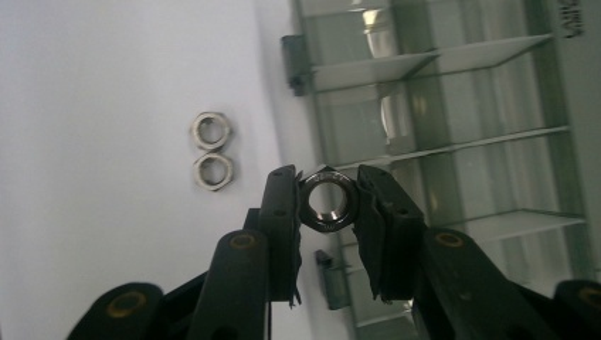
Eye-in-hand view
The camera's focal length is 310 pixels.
* **the latch at (296,54) distance to camera:** 0.154 m
* **camera-to-pixel (288,139) distance:** 0.188 m
* **pixel (433,174) distance to camera:** 0.194 m
